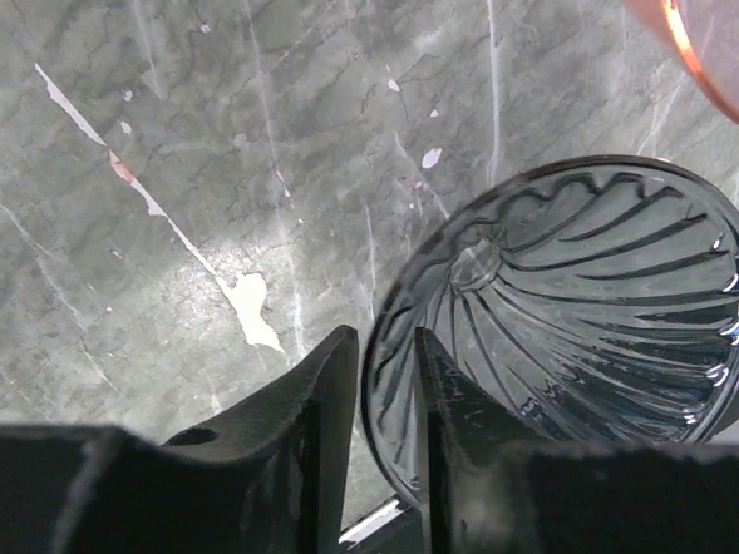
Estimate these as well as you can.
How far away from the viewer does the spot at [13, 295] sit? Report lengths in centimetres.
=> 17.1 centimetres.
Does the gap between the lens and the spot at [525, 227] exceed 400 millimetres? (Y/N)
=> N.
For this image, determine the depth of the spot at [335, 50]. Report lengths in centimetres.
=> 16.7 centimetres.
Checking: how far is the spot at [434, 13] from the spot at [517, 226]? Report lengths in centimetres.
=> 8.3 centimetres.
